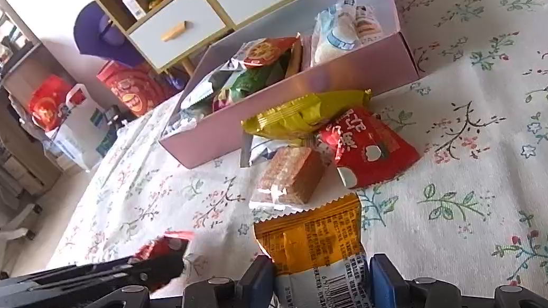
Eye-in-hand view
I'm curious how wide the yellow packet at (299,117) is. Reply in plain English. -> Around 1.0 inches, I'd say.
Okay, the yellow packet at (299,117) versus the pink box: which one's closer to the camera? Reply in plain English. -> The closer one is the yellow packet.
